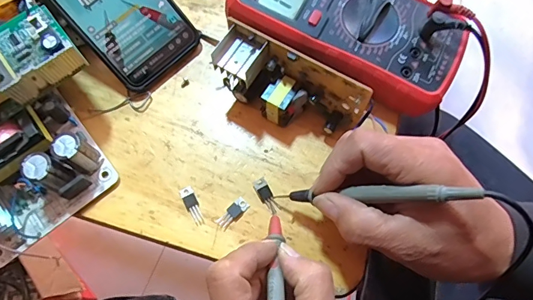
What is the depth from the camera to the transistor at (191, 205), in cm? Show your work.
Opposite edges: (184, 187), (201, 224)
Physical size parallel to the image plane ≈ 3.2 cm
Apparent size = √((201 - 184)² + (224 - 187)²) = 41 px
Focal length ≈ 410 px
Distance = focal length · physical size / apparent size = 410 · 3.2 / 41 = 32.0 cm
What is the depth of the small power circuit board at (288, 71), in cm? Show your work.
Opposite edges: (213, 50), (358, 124)
Physical size parallel to the image plane ≈ 12.3 cm
Apparent size = √((358 - 213)² + (124 - 50)²) = 163 px
Distance = focal length · physical size / apparent size = 410 · 12.3 / 163 = 30.9 cm
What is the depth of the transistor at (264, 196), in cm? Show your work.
Opposite edges: (257, 179), (275, 214)
Physical size parallel to the image plane ≈ 3.0 cm
Apparent size = √((275 - 257)² + (214 - 179)²) = 39 px
Distance = focal length · physical size / apparent size = 410 · 3.0 / 39 = 31.5 cm
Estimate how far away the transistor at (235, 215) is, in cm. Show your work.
Opposite edges: (245, 200), (219, 226)
Physical size parallel to the image plane ≈ 2.8 cm
Apparent size = √((245 - 219)² + (226 - 200)²) = 37 px
Distance = focal length · physical size / apparent size = 410 · 2.8 / 37 = 31.0 cm
